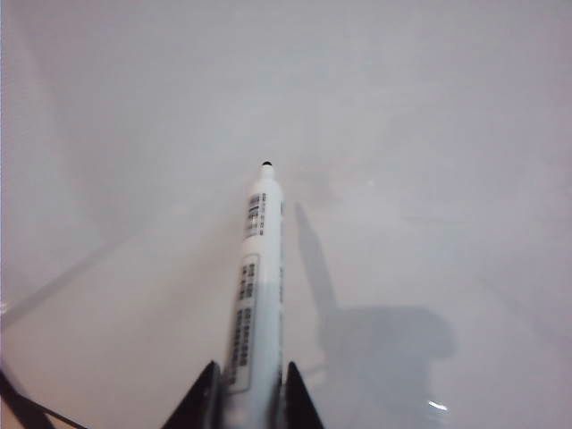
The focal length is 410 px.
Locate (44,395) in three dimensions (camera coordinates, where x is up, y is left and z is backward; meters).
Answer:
(-0.293, 0.397, -0.653)

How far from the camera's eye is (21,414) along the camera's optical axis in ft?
2.525

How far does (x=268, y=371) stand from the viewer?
0.319ft

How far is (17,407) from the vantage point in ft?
2.516

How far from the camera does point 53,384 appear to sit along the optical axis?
623 millimetres

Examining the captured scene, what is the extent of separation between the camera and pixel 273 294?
11.6 cm

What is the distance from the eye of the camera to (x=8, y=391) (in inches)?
28.96

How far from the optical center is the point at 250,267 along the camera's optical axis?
0.122 meters

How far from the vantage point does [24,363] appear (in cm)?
64.5

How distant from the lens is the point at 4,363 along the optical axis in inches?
27.18
